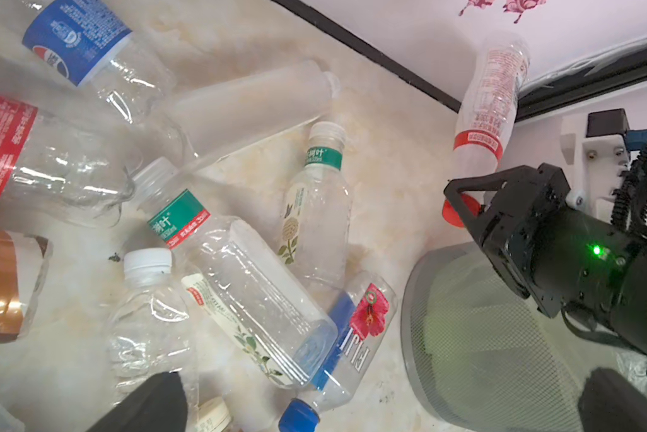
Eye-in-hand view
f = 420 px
Camera directions only: what left/right, up/down and forward/back move takes the blue label located at column 72, row 36 to the blue-capped bottle located at column 367, row 304? Use centimeters.
19.5 right / 21.7 down / 14.6 forward

With fingers that open to 4 cm, is the blue label located at column 72, row 36 narrow enough for the gripper to close around it? (Y/N)
N.

